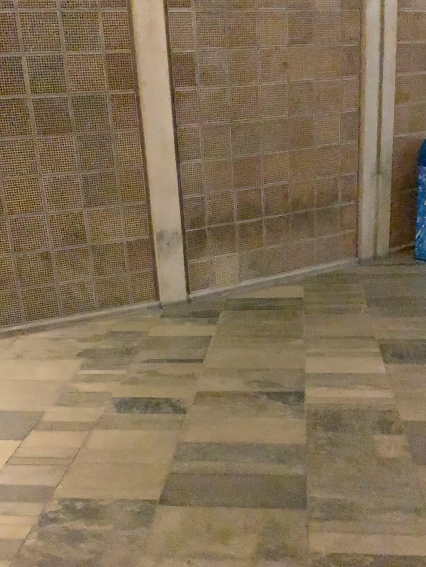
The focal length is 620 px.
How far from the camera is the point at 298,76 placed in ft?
15.8

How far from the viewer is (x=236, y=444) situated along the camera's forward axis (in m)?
2.90

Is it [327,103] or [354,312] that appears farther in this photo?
[327,103]

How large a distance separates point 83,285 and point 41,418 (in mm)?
1453

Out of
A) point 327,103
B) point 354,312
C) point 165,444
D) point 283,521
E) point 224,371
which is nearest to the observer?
point 283,521

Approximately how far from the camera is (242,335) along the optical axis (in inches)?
162

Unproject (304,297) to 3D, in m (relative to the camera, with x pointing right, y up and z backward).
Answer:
(0.69, -0.11, -4.69)

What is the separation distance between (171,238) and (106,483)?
2.32m

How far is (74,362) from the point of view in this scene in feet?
12.8

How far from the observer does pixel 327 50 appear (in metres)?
4.86

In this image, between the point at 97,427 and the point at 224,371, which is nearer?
the point at 97,427

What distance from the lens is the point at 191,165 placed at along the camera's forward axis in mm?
4591

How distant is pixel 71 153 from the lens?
424cm

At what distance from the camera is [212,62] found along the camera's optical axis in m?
4.46

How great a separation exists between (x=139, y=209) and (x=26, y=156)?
2.74ft

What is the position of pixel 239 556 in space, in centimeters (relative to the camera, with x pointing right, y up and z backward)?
(9, -96, -220)

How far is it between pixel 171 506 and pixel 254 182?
2946 mm

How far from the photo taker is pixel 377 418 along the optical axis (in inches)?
119

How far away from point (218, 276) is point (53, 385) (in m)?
1.77

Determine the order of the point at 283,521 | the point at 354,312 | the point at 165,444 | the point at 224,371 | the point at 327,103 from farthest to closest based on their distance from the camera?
1. the point at 327,103
2. the point at 354,312
3. the point at 224,371
4. the point at 165,444
5. the point at 283,521

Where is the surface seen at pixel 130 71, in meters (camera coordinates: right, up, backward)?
(-0.55, 1.42, -4.19)

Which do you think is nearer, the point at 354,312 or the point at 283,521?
the point at 283,521

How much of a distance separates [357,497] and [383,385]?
0.99m
